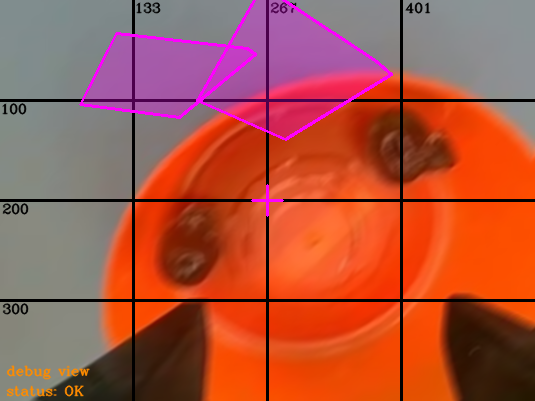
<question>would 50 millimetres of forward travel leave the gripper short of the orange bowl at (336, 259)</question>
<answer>yes</answer>
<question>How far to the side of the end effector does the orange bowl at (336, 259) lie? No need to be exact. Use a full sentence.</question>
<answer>The sideways correction needed to align the end effector with the orange bowl at (336, 259) is 9 millimetres right.</answer>
